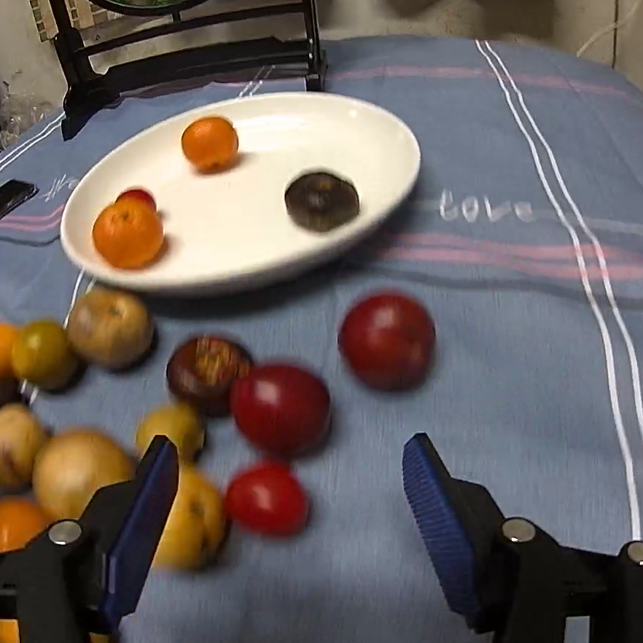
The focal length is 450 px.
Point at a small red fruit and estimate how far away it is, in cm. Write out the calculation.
Location: (264, 496)
Edge pixels: (227, 489), (308, 505)
Span in pixels = √((308 − 227)² + (505 − 489)²) = 83 px
Actual span ≈ 2.9 cm
Depth = focal length × actual span ÷ span in pixels = 450 × 2.9 ÷ 83 = 15.7 cm
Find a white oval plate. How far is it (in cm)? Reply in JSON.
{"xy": [232, 236], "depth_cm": 27.8}
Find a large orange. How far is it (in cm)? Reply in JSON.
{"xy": [211, 138], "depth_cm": 30.4}
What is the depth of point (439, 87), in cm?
40.3
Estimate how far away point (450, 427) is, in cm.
17.4
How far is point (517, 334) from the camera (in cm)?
19.7
